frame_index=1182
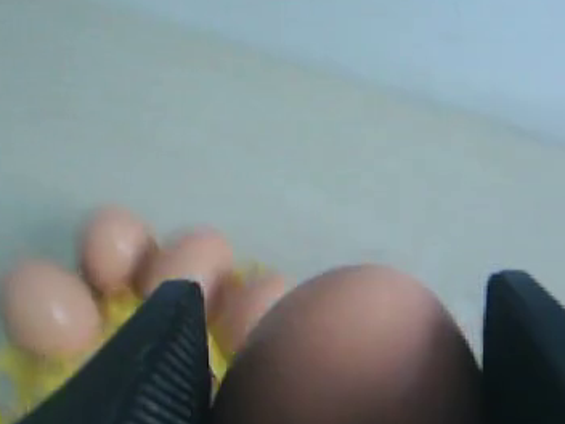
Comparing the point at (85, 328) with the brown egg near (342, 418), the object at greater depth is the point at (85, 328).
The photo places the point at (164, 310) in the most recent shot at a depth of 10.8 cm.
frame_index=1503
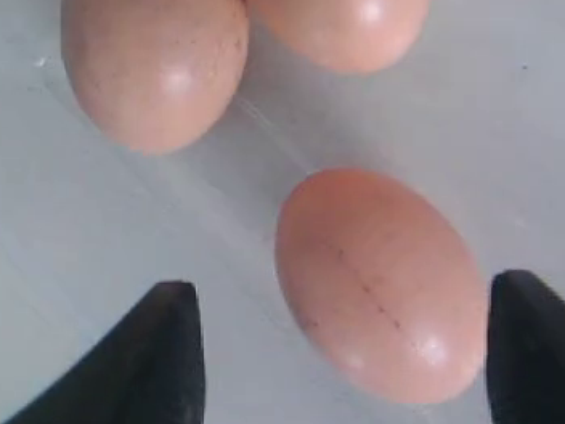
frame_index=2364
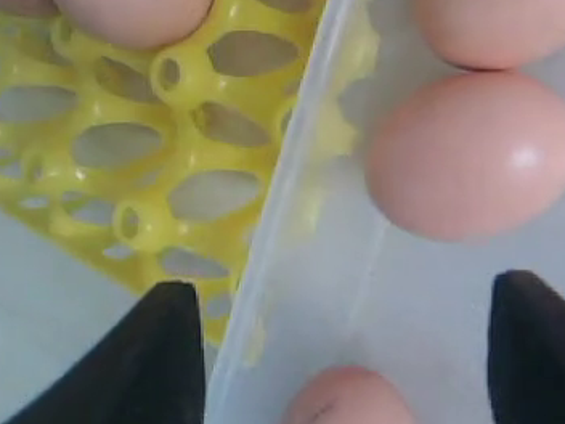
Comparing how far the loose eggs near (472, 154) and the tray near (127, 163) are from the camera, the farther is the tray.
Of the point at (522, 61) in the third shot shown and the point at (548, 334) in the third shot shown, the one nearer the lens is the point at (548, 334) in the third shot shown.
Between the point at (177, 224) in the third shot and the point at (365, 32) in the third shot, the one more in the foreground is the point at (365, 32) in the third shot.
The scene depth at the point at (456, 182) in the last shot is 19.2 cm.
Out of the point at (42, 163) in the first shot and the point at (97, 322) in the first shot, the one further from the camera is the point at (42, 163) in the first shot.
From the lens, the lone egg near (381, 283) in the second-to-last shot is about 16.8 cm away.
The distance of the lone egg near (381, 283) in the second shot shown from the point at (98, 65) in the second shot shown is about 7.5 cm.
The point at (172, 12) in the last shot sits 23.6 cm from the camera.
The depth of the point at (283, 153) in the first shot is 59.8 cm.
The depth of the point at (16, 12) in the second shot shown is 22.2 cm.
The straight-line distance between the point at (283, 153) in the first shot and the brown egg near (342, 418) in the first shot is 50.3 cm.
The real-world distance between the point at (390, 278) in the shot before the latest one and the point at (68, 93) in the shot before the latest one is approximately 11.1 cm.
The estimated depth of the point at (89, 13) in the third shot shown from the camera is 23.1 cm.
